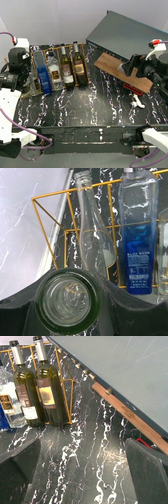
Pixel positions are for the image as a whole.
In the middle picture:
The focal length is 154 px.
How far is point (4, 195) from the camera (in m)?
0.374
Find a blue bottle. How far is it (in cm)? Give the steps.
Position in the image: (138, 256)
Edge pixels: (121, 230), (155, 231)
Span in the image = √((155 - 121)² + (231 - 230)²) = 34 px
True span ≈ 6.5 cm
Distance from the camera = focal length · true span / span in the image = 154 · 6.5 / 34 = 29.4 cm
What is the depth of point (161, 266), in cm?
32.9
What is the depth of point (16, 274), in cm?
46.2
